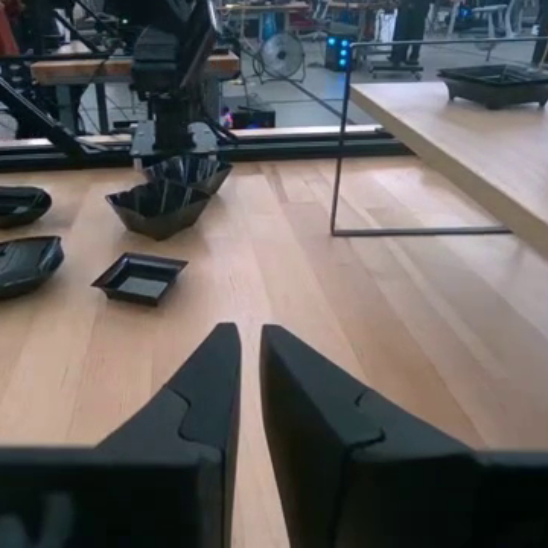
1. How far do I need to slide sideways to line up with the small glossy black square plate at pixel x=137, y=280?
Left 6.7 cm
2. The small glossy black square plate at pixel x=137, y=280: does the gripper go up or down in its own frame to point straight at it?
Down
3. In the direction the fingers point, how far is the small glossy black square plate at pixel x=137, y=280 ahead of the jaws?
Approximately 30.5 cm
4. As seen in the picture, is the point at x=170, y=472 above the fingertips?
No
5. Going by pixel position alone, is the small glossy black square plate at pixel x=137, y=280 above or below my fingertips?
Above
